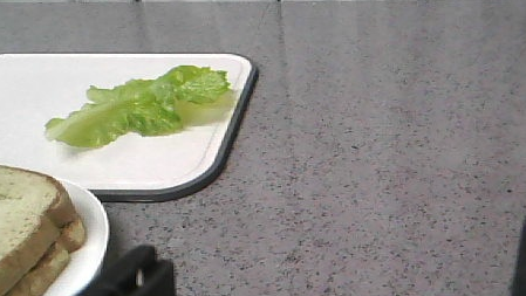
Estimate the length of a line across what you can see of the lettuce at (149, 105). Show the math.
Real size ~ 15.0 cm
Endpoints: (46, 130), (228, 87)
Apparent size = sqrt((228 - 46)**2 + (130 - 87)**2) = 187 px
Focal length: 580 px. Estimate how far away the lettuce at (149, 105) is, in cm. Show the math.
Distance from the camera = focal length * real size / apparent size = 580 * 15.0 / 187 = 46.5 cm
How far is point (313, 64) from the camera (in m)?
0.616
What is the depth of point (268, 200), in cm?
42.3
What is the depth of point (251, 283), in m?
0.355
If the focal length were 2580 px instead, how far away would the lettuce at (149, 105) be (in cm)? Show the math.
Distance from the camera = focal length * real size / apparent size = 2580 * 15.0 / 187 = 207.0 cm
